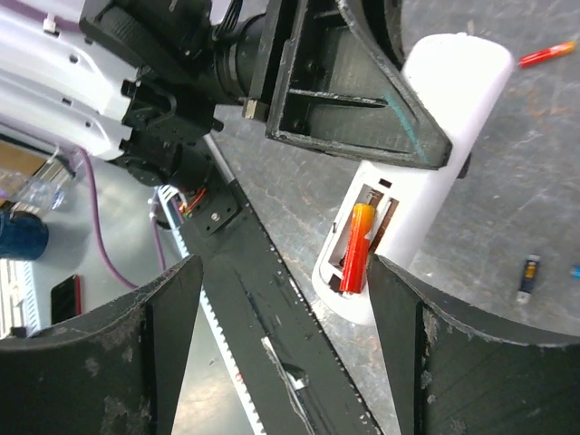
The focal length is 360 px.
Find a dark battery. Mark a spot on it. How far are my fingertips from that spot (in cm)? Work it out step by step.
Where the fingertips would meet: pixel (283, 261), depth ≈ 14.9 cm
Dark battery: pixel (532, 262), depth ≈ 29.9 cm
Ahead = object depth - fingertip depth = 29.9 - 14.9 = 15.0 cm
Right of the fingertips ≈ 21.1 cm
Down from the fingertips ≈ 2.0 cm
Distance = sqrt(ahead^2 + right^2 + down^2) = sqrt(15.0^2 + 21.1^2 + 2.0^2) = 26.0 cm
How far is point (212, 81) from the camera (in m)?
0.242
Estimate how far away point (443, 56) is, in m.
0.148
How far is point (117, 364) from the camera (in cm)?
7.5
